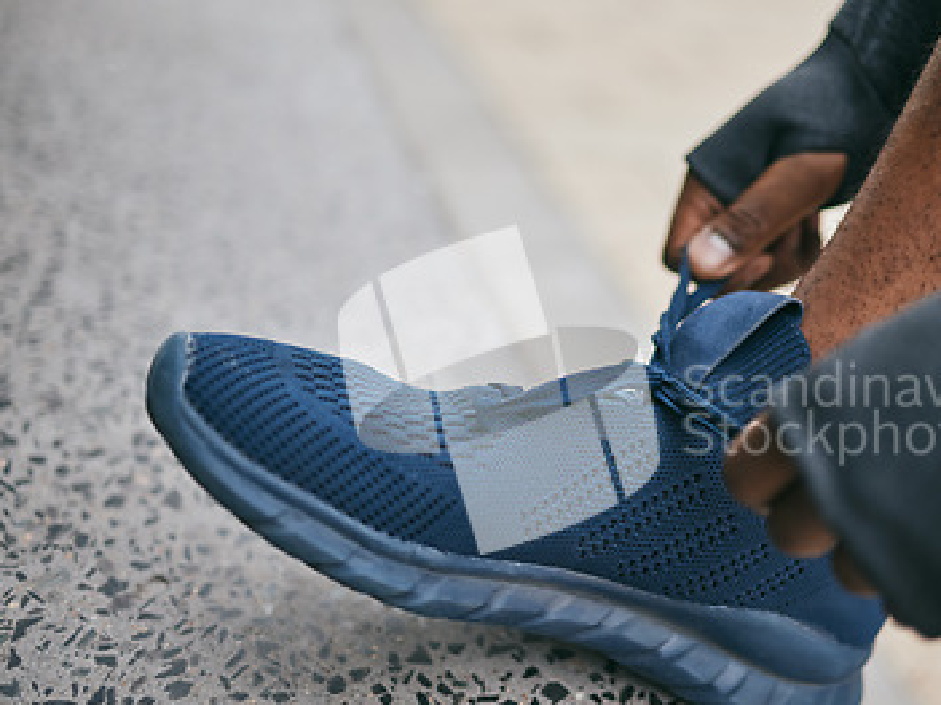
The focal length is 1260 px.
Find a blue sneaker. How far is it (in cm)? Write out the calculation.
Position in the image: (556, 574)
Edge pixels: (148, 392), (877, 607)
Size in the image = sqrt((877 - 148)^2 + (607 - 392)^2) = 760 px
Actual size: about 28.7 cm
Distance from the camera = focal length * actual size / size in the image = 1260 * 28.7 / 760 = 47.6 cm
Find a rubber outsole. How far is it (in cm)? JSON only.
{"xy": [534, 593], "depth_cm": 48.6}
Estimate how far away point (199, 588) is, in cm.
51.7
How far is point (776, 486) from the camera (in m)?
0.375
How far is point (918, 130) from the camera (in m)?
0.508
